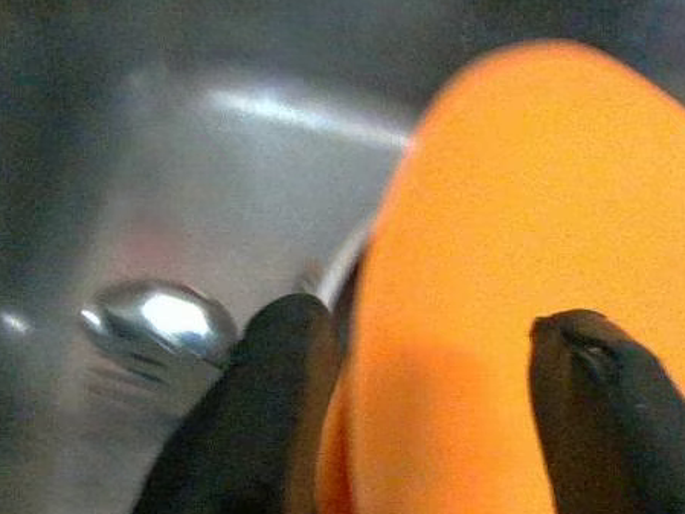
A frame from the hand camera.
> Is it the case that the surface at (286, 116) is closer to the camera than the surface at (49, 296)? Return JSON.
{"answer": false}
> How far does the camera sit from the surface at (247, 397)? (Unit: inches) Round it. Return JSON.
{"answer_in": 3}
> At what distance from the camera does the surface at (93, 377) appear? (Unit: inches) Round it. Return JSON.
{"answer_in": 9}
